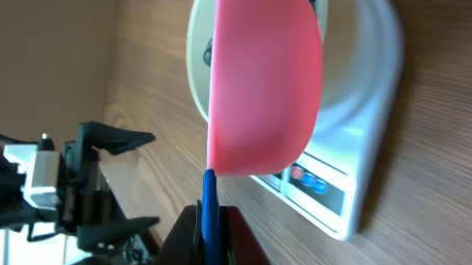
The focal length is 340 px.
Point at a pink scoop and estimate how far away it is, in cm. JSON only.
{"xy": [266, 68], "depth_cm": 10.8}
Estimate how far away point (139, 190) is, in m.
0.737
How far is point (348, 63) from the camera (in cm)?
24.1
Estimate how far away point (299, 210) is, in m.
0.318
